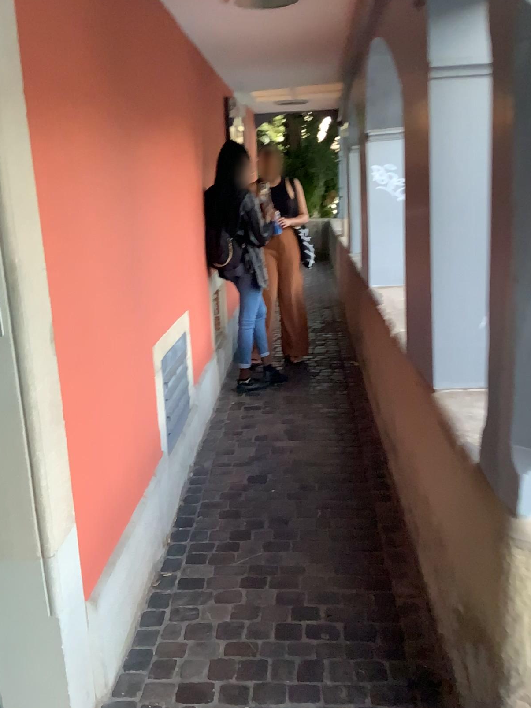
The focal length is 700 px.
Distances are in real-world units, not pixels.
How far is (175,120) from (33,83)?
1774 mm

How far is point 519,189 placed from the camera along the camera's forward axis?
1.26 metres

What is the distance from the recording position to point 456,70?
77.2 inches

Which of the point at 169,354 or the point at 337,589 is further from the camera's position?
the point at 169,354

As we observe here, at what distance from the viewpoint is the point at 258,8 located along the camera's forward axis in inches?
134

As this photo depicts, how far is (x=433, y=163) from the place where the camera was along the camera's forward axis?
6.92 feet

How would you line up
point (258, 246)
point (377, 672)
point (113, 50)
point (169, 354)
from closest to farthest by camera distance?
point (377, 672) < point (113, 50) < point (169, 354) < point (258, 246)

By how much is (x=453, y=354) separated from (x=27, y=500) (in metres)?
1.32

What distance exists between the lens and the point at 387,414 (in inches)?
148

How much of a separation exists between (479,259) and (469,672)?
1.10 m

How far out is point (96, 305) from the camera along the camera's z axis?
2015mm

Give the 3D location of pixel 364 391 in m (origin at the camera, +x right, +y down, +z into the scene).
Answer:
(0.62, 0.24, 4.44)

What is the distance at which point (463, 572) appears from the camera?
172cm

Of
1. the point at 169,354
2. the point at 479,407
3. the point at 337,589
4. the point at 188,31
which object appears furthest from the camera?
the point at 188,31

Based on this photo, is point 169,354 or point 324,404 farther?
point 324,404

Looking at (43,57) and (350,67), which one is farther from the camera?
(350,67)

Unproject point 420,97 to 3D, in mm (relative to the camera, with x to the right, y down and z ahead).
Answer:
(456, -756, 2070)

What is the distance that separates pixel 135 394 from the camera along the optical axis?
2.44 metres

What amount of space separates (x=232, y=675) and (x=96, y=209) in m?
1.40

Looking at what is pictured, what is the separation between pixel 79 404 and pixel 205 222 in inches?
102

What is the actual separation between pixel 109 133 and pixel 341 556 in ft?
5.60

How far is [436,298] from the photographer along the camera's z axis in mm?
2292

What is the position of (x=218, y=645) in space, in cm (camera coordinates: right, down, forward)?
(-14, 90, 216)
